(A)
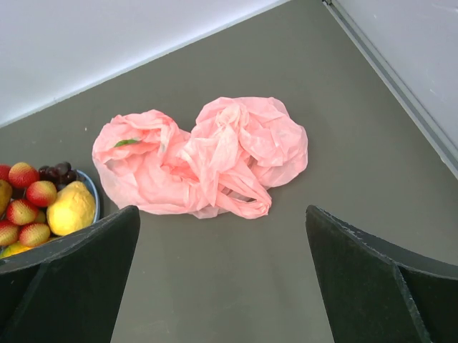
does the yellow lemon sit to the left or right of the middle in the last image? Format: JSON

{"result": "left"}

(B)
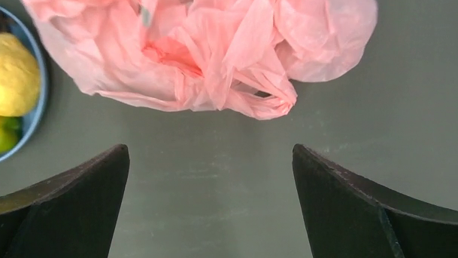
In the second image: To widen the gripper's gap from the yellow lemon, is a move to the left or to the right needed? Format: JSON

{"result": "right"}

